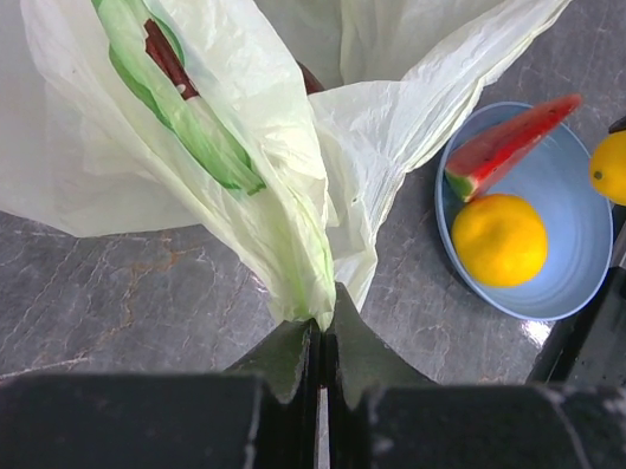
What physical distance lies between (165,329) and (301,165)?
0.210m

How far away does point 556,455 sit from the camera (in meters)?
0.030

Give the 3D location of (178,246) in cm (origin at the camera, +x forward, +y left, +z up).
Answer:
(32.3, 9.3, -0.8)

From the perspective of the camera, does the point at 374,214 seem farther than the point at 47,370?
No

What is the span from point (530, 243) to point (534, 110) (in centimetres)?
13.0

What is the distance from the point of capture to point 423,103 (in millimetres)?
189

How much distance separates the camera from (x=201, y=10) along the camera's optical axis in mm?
136

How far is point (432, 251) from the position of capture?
392mm

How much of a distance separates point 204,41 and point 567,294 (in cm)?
40.8

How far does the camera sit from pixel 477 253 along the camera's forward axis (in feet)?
1.157

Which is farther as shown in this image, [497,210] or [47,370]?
[497,210]

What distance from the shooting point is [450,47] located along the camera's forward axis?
202 millimetres

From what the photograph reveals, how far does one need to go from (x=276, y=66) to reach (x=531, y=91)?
0.410 m

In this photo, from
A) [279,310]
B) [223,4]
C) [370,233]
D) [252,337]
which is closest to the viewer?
[279,310]

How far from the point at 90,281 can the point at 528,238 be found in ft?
1.010

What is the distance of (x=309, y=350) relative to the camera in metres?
0.095

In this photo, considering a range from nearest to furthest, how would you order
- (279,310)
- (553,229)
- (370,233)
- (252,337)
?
(279,310), (370,233), (252,337), (553,229)

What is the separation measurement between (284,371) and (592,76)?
22.34 inches

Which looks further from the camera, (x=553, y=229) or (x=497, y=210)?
(x=553, y=229)

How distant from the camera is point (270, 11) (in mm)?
380

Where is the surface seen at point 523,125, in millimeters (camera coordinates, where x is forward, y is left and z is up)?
(379, -176, 91)

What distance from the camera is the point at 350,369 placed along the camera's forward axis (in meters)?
0.081

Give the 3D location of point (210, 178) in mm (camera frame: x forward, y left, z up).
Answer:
(118, 26, 14)
